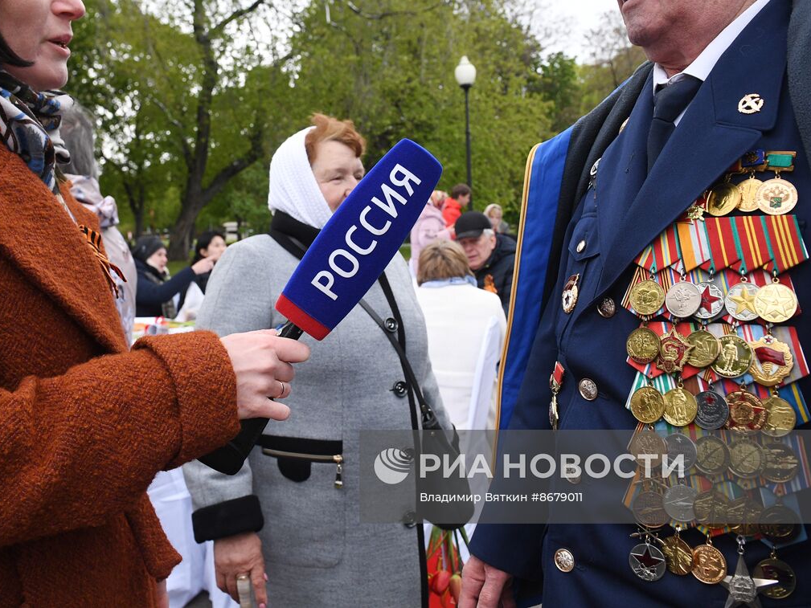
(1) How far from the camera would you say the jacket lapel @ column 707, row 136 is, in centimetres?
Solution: 81.5
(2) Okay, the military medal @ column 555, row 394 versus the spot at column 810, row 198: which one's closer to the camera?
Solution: spot at column 810, row 198
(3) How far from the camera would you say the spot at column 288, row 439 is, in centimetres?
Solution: 115.9
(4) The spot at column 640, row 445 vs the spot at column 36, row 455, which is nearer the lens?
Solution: spot at column 36, row 455
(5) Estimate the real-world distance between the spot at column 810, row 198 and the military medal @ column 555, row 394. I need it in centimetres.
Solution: 29.0
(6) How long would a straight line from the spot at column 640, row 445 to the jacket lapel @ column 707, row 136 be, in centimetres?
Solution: 25.9
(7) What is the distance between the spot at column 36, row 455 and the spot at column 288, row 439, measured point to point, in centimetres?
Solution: 53.0
